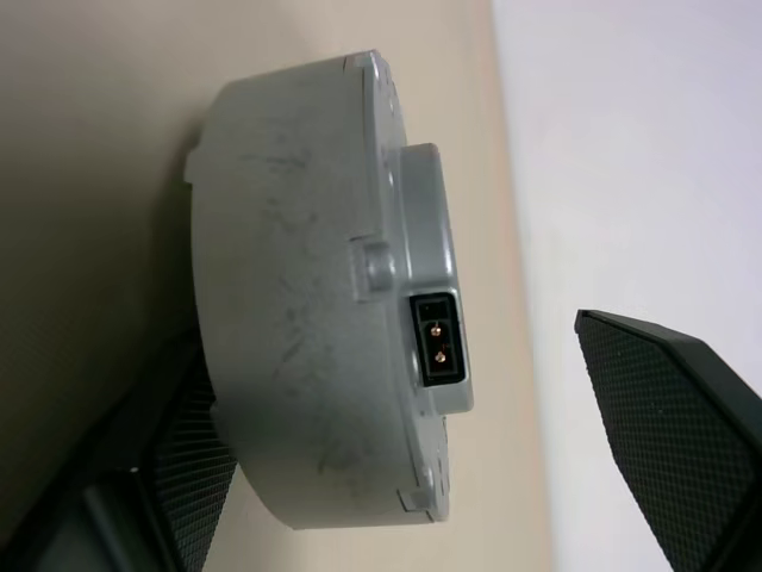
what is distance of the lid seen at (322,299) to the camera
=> Looks like 6.5 centimeters.
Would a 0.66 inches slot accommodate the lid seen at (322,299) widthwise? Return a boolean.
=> False
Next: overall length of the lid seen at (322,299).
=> I'd guess 8.0 centimeters.
